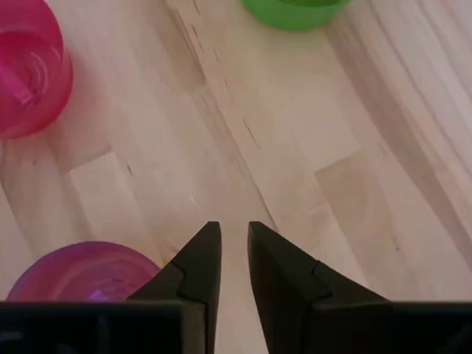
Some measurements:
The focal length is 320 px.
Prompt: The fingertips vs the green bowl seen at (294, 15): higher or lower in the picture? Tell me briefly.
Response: In the picture, the fingertips appear lower than the green bowl seen at (294, 15).

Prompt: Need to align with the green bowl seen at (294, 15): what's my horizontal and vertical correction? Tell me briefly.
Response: That's 0.058 metres to the right and 0.089 metres up.

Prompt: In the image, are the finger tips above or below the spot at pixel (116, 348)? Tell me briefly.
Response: The finger tips appear above the spot at pixel (116, 348) in the image.

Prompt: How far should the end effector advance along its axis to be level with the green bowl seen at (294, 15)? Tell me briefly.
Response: The green bowl seen at (294, 15) is 0.187 metres ahead.

